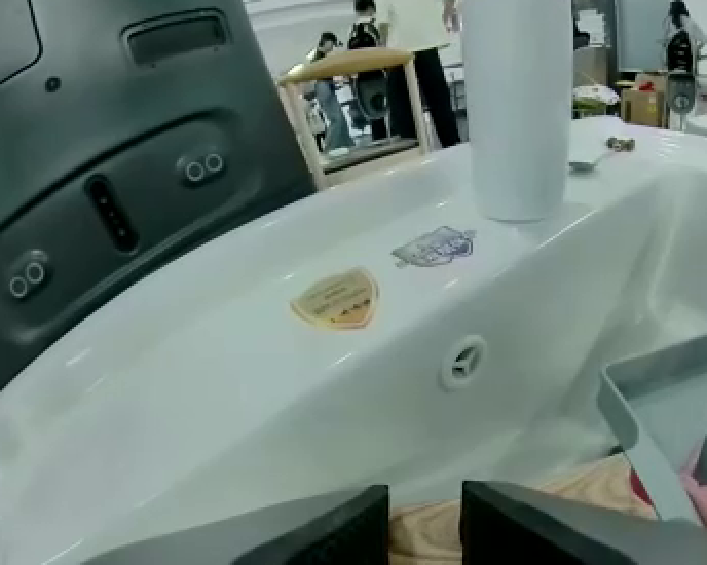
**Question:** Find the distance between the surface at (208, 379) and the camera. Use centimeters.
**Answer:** I'd estimate 12 cm.

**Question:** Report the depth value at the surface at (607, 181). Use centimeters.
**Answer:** 17 cm or so.

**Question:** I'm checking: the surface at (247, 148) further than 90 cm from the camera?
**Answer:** no

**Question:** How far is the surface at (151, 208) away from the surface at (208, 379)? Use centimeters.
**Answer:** Estimated: 32 cm.

